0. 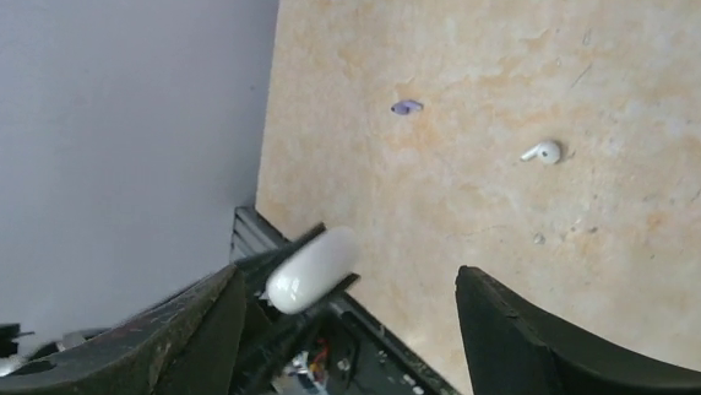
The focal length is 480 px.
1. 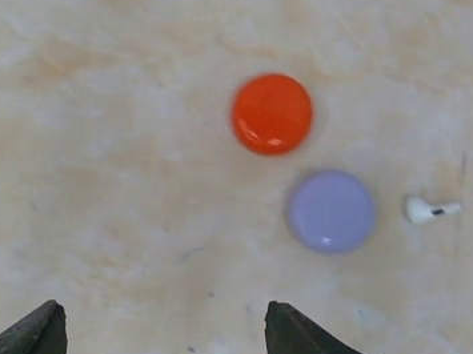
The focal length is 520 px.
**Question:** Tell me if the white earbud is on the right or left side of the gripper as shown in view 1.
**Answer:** right

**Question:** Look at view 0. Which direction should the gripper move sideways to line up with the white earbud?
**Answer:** right

